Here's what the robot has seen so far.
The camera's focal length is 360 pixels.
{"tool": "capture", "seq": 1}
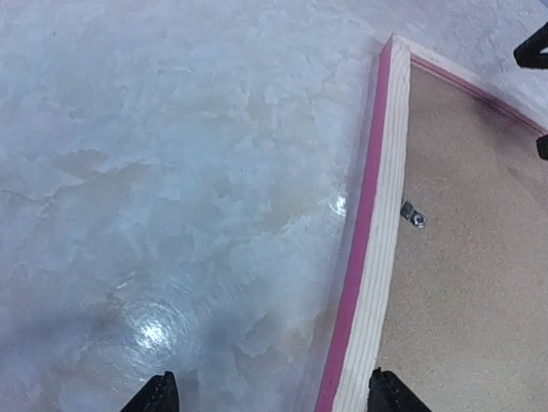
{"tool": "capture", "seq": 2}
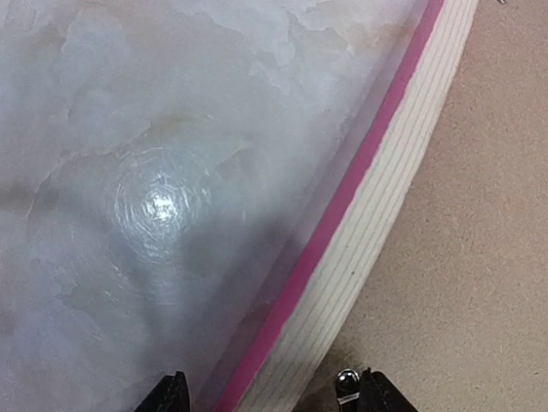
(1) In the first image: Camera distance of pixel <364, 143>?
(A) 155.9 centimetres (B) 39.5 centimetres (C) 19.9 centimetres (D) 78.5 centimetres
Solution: C
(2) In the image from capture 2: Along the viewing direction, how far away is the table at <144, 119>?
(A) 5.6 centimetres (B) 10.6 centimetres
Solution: B
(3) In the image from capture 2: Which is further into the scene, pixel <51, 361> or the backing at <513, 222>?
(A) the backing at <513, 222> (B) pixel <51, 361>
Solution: A
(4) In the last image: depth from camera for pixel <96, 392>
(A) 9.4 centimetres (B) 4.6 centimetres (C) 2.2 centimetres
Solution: A
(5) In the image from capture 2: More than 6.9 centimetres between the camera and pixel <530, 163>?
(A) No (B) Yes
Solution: B
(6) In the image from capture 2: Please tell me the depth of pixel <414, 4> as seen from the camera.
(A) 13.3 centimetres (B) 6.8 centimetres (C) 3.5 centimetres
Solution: A
